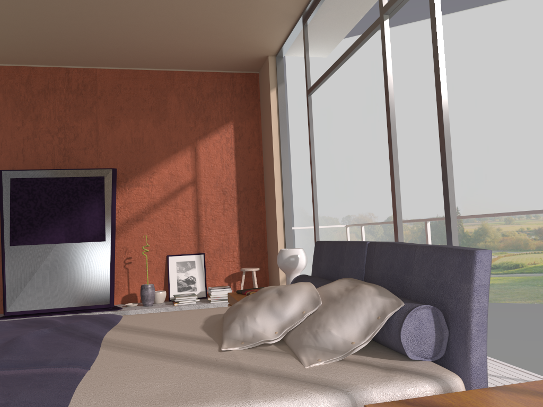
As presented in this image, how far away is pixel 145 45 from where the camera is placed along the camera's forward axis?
17.0 ft

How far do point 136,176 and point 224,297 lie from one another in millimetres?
1836

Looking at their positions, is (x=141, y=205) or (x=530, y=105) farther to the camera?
(x=530, y=105)

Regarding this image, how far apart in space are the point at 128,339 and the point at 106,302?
3.19 m

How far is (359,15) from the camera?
15.4 feet

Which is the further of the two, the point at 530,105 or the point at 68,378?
the point at 530,105

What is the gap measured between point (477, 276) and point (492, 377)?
172cm

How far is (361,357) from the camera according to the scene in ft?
5.41

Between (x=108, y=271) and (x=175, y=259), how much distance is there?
2.83 ft

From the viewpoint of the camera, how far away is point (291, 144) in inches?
948

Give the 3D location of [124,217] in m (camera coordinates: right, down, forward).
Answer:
(-1.77, 0.17, 5.69)

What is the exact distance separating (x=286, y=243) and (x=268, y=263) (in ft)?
2.18

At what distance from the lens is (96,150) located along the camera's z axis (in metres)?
5.68

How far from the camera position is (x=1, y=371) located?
5.33 feet

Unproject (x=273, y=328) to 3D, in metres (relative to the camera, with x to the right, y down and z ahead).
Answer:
(0.01, 0.52, 1.95)

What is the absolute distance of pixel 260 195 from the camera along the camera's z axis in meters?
6.09

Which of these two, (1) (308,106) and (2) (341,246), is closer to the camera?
(2) (341,246)

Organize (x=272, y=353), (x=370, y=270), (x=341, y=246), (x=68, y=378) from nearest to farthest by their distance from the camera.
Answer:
(x=68, y=378), (x=272, y=353), (x=370, y=270), (x=341, y=246)

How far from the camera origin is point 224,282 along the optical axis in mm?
5904

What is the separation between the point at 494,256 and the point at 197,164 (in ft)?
57.2

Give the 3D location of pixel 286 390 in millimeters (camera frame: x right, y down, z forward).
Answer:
(42, 540, 1355)

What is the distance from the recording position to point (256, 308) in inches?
81.1

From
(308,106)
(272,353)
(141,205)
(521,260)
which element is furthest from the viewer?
(521,260)
